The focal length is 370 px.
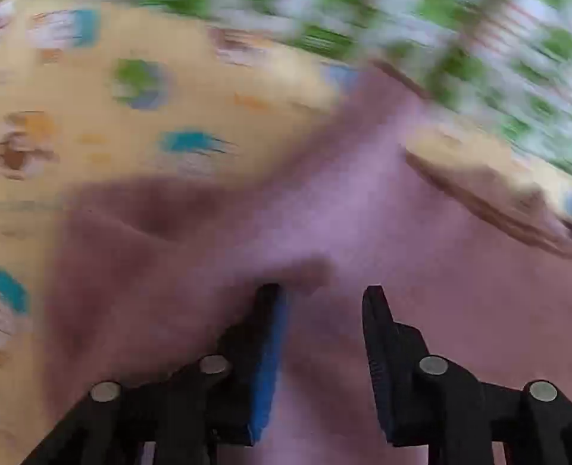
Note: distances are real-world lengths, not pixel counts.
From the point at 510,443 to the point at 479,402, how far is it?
1.7 centimetres

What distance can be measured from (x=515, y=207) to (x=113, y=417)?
229mm

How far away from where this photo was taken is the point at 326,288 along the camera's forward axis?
0.143 meters

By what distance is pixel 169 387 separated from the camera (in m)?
0.074

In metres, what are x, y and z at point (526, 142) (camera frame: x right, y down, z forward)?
(0.191, -0.069, 0.242)

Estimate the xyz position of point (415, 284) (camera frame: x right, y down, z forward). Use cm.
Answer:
(5.8, 2.4, 15.8)

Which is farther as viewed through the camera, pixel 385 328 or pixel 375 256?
pixel 375 256

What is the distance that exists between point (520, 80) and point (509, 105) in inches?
0.94

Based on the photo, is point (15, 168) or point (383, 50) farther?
point (383, 50)

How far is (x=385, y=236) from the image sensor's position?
6.27 inches

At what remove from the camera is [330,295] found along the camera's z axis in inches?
5.61

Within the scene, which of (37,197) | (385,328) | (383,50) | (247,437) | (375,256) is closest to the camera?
(247,437)

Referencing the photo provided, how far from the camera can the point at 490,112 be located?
0.226m

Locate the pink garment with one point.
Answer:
(330, 206)

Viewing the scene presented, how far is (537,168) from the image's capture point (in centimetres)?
23.4

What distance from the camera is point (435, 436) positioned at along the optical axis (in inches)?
2.43

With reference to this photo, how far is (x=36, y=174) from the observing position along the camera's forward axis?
0.396ft
